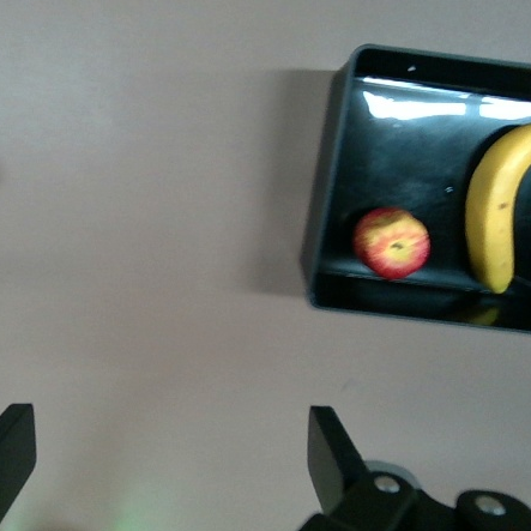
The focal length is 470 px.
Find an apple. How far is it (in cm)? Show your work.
Pixel: (391, 243)
Edges: (362, 218), (421, 266)
Apparent size = √((421 − 362)² + (266 − 218)²) = 76 px
Actual size ≈ 7.5 cm
Distance from the camera = focal length × actual size ÷ apparent size = 470 × 7.5 ÷ 76 = 46.4 cm
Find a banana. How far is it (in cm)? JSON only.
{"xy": [499, 207], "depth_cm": 47.3}
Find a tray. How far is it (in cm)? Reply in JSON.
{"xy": [323, 200], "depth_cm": 42.7}
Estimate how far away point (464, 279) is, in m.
0.538
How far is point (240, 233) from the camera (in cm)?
53.4
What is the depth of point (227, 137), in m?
0.507
